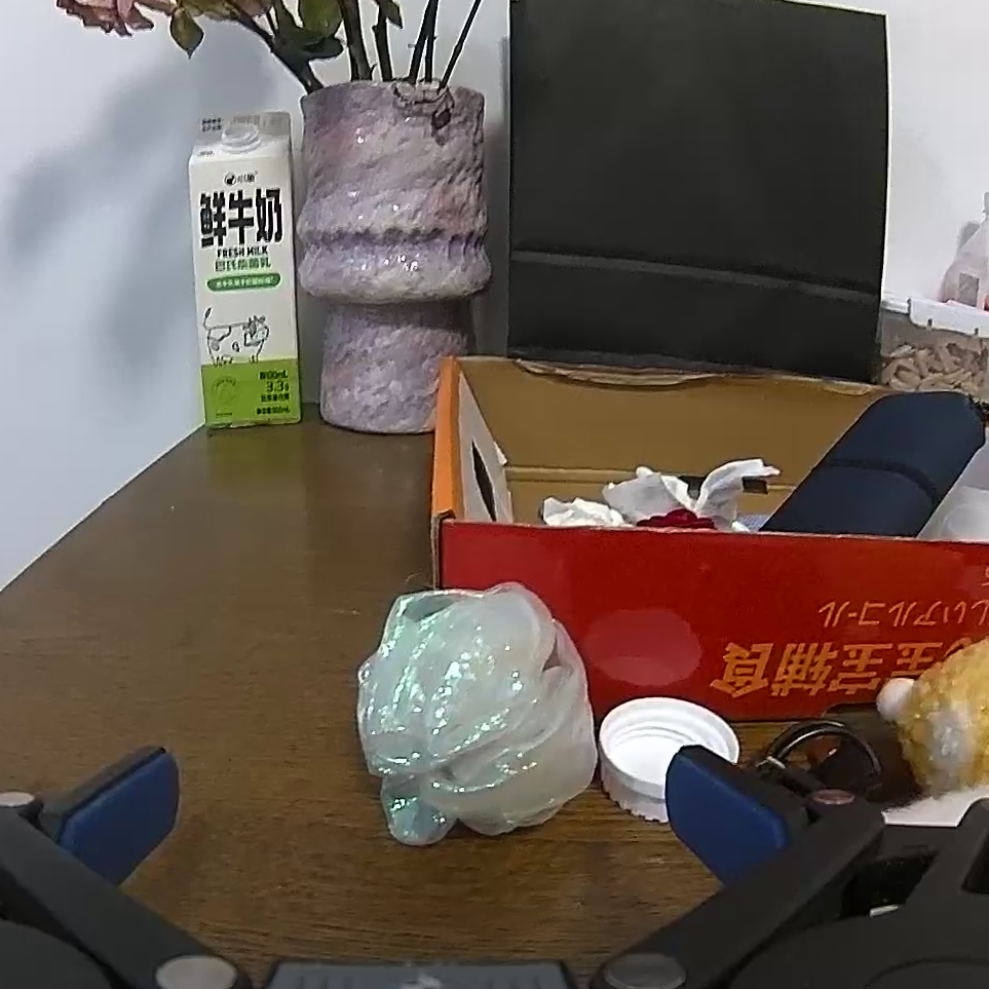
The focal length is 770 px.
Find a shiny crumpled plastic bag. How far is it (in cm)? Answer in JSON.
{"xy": [477, 714], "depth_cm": 17.7}
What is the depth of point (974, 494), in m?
0.274
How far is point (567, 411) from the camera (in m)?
0.426
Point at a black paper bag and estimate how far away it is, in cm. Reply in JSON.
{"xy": [697, 185], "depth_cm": 43.5}
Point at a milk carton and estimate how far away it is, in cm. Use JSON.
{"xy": [245, 272], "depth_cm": 51.2}
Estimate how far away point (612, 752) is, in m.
0.209
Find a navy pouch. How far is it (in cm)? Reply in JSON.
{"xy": [882, 478], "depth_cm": 27.8}
